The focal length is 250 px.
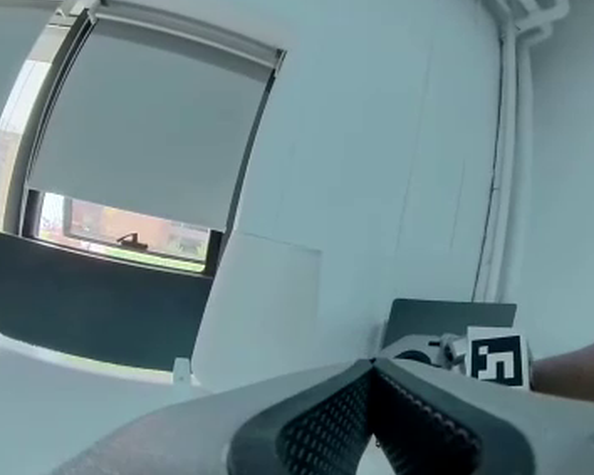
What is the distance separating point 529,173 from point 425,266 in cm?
80.0

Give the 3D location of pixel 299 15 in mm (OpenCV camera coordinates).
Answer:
(-44, -764, 738)

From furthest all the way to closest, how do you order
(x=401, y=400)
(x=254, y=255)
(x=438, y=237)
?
(x=438, y=237)
(x=254, y=255)
(x=401, y=400)

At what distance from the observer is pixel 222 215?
0.856 meters

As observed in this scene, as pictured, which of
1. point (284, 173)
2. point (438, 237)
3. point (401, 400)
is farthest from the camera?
point (438, 237)

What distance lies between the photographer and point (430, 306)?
0.696 meters

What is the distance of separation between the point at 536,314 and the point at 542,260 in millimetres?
267

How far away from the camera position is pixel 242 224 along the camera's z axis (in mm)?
708

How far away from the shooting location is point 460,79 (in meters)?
0.906

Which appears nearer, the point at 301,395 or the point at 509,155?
the point at 301,395

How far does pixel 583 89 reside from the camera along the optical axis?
0.638 meters

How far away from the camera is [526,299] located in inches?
33.63

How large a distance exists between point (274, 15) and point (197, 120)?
16.85 inches

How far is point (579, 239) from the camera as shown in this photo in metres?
0.661

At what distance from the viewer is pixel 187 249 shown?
94.0 cm

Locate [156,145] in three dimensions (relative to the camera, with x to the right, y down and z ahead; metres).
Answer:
(-0.461, -0.287, 0.798)

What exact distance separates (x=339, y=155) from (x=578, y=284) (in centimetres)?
116.4

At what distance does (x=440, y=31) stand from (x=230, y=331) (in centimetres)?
143.5

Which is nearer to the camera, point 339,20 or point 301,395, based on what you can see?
point 301,395

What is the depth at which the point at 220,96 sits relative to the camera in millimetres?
831

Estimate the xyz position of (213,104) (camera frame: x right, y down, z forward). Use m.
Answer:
(-0.297, -0.437, 0.827)

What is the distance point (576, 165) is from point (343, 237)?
119.0 centimetres

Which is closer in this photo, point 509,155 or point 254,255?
point 254,255
